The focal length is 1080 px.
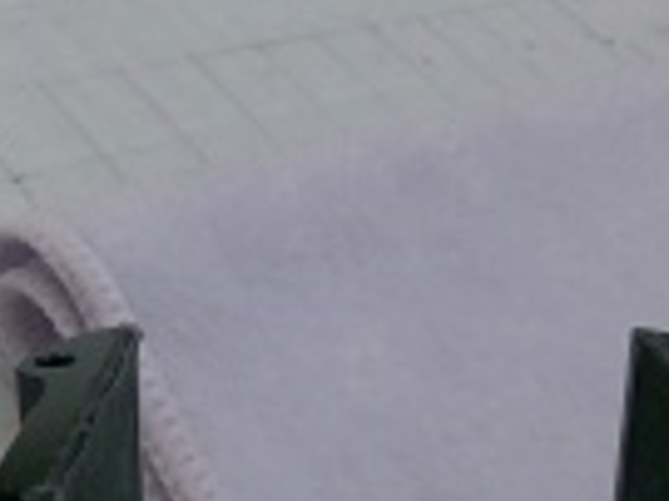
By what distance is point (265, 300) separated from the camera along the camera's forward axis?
0.184 m

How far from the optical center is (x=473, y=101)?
0.275 meters

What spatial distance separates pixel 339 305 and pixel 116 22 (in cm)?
9.6

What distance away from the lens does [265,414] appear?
0.168 meters

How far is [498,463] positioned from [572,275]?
2.22 inches

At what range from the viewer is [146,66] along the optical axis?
0.237 metres

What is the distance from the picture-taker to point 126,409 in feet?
0.303

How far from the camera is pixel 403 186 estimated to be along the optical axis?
0.214 metres

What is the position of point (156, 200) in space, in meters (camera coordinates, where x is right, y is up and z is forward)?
(-0.031, 0.008, 0.184)

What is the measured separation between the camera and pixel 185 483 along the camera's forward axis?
0.438 feet

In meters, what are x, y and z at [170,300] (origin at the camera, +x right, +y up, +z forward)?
(-0.026, -0.008, 0.172)

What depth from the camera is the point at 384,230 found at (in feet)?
0.674

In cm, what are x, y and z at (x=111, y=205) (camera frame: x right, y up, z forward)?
(-3.8, 0.7, 18.1)

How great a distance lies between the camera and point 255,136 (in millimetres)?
232
